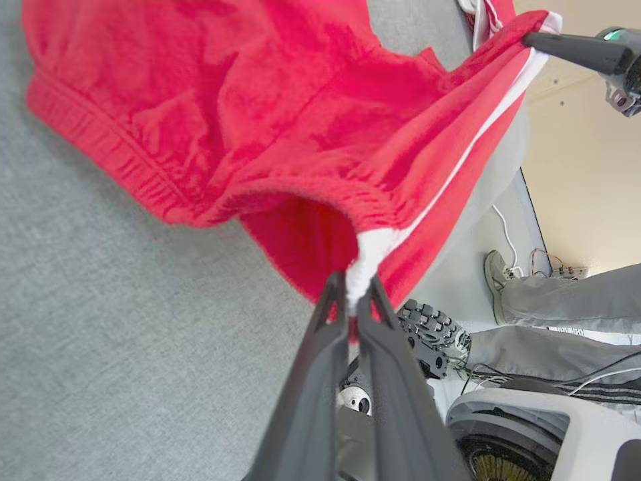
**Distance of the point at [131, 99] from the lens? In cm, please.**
14.8 centimetres

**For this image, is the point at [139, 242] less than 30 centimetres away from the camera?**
Yes

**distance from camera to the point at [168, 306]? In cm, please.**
16.5 centimetres

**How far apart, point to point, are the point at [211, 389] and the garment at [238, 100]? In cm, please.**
15.4 centimetres

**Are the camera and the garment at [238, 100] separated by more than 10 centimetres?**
Yes

